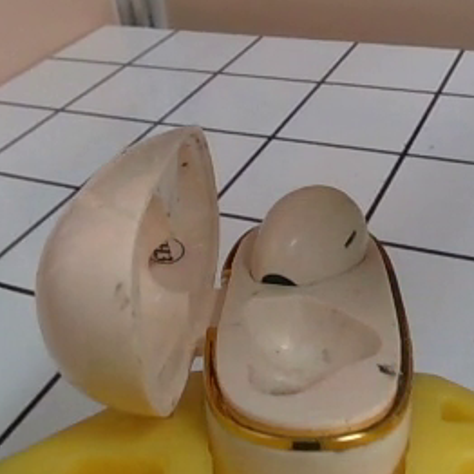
Should a centred tool travel away from or towards the left side of the frame to grab the lid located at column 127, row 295? Answer: Towards.
If you cropped inward from the right edge of this photo, which would be cut off first, the earbud located at column 312, row 241 or the lid? Answer: The earbud.
